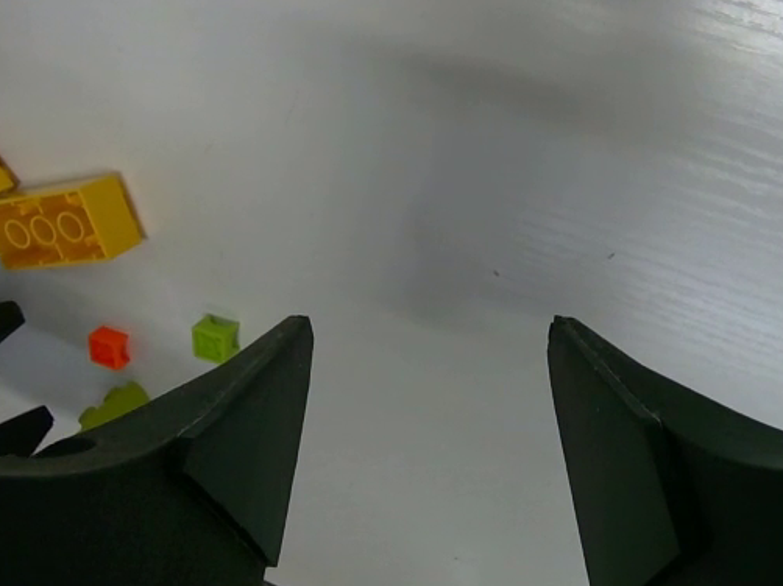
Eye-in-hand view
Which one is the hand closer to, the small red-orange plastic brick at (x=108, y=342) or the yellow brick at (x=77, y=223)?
The yellow brick.
